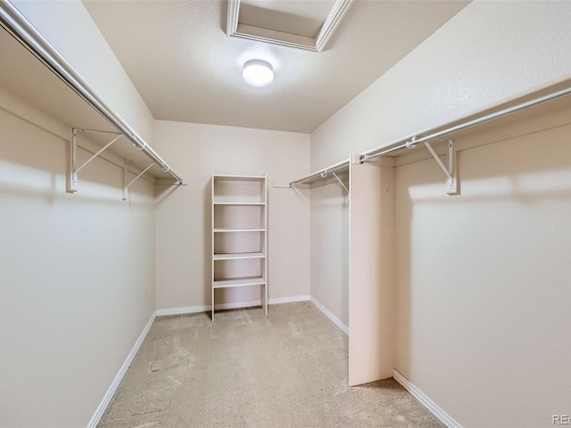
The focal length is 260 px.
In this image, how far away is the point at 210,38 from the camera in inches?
67.7

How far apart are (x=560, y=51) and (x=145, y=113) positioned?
3.18 meters

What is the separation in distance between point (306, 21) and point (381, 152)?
37.1 inches

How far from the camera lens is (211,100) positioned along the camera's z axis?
2.69 meters

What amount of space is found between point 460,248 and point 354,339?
1.01 metres

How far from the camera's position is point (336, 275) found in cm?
300

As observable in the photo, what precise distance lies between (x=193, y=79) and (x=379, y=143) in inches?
67.2

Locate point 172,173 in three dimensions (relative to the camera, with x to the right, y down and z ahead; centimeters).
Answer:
(-114, -41, 264)

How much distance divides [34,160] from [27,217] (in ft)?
0.85

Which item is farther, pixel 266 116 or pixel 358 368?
pixel 266 116

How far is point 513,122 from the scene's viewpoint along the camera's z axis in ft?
3.81

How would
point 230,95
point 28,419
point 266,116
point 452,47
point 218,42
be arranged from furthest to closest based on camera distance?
point 266,116, point 230,95, point 218,42, point 452,47, point 28,419

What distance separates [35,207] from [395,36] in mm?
2195

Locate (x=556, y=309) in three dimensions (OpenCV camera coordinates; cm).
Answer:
(115, 41, 104)

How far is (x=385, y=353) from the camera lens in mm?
1976

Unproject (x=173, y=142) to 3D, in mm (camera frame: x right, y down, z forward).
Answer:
(-1425, -920, 3337)

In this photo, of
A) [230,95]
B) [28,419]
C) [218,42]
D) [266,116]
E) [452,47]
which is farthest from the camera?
[266,116]

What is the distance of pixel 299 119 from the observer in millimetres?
3173

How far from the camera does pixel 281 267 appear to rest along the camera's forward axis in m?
3.67

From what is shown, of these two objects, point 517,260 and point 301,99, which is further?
point 301,99

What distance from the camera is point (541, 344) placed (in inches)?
42.7

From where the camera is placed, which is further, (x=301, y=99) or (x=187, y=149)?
(x=187, y=149)

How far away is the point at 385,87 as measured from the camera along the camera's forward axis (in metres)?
2.10
